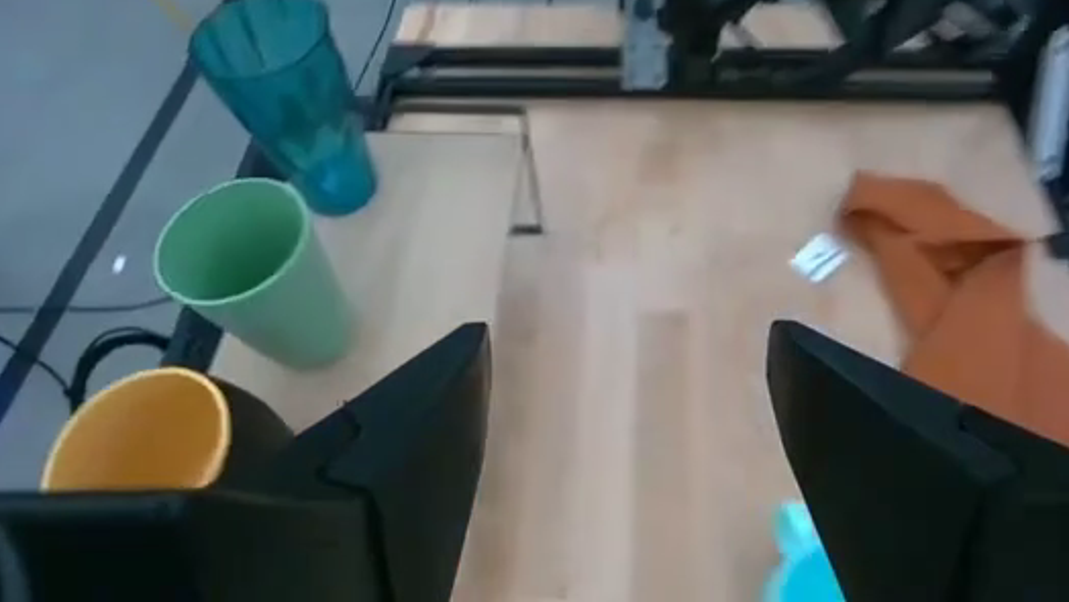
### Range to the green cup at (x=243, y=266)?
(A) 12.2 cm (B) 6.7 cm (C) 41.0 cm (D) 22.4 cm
(C)

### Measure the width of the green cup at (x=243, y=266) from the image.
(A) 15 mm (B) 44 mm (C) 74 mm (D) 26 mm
(C)

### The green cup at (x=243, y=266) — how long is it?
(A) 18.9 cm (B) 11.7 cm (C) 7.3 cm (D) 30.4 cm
(B)

